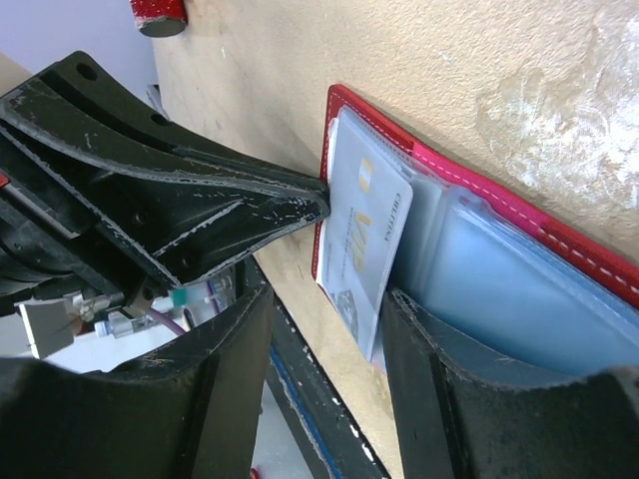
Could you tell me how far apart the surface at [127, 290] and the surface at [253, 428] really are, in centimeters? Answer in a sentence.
Between the surface at [127, 290] and the surface at [253, 428], the distance is 9.9 cm.
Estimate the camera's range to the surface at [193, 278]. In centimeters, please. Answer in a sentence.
From where the picture was taken, the surface at [193, 278] is about 18.6 cm away.
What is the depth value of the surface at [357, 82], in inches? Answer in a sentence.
From the viewpoint of this photo, the surface at [357, 82] is 5.6 in away.
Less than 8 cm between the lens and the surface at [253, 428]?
no
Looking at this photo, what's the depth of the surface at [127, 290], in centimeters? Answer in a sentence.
The camera sees the surface at [127, 290] at a depth of 17.7 cm.
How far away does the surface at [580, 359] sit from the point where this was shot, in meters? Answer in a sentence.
In this image, the depth of the surface at [580, 359] is roughly 0.084 m.
